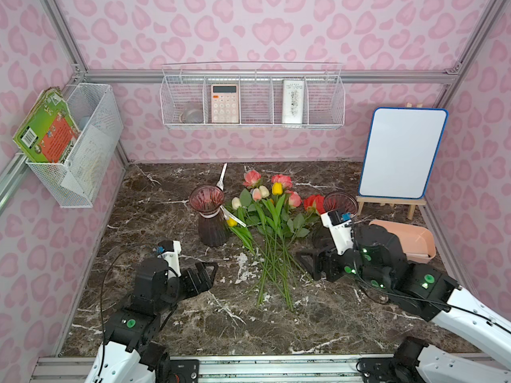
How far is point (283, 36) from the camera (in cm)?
90.2
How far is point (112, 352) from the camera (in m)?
0.517
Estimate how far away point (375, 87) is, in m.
1.028
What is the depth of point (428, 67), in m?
0.973
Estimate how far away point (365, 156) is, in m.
0.950
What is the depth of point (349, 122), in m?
1.138
